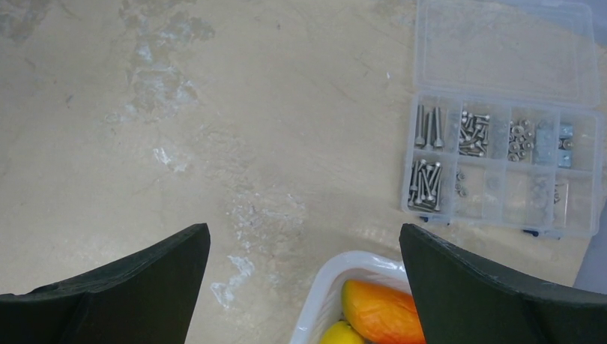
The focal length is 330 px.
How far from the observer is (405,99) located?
1.262ft

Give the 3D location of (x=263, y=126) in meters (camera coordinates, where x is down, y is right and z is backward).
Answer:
(-0.054, -0.047, -0.387)

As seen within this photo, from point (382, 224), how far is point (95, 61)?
0.401 meters

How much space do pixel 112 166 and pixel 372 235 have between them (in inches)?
12.49

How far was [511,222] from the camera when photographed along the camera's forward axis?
13.56 inches

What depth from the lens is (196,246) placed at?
13.0cm

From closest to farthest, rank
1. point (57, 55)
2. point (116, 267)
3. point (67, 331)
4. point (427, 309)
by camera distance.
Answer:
point (67, 331), point (116, 267), point (427, 309), point (57, 55)

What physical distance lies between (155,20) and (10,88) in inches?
7.75

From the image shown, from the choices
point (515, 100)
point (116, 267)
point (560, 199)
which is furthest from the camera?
point (515, 100)

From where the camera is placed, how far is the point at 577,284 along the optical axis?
1.150 feet

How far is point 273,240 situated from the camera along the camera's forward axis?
37.2 cm

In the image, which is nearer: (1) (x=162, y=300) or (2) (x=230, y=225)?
(1) (x=162, y=300)

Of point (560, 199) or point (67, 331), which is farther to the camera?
point (560, 199)

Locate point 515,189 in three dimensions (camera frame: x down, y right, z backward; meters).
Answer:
(0.020, 0.232, -0.349)

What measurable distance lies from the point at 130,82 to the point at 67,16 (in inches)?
4.79

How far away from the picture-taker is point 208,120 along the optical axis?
1.282 ft

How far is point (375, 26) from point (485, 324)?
38.7cm

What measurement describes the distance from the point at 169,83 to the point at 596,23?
1.710 feet

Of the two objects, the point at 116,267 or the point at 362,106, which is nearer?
the point at 116,267

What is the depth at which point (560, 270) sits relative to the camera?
35.5 cm

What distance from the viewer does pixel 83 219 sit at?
0.383m

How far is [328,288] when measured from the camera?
0.876 ft

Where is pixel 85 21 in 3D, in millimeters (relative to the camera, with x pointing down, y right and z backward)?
(-189, -273, -410)
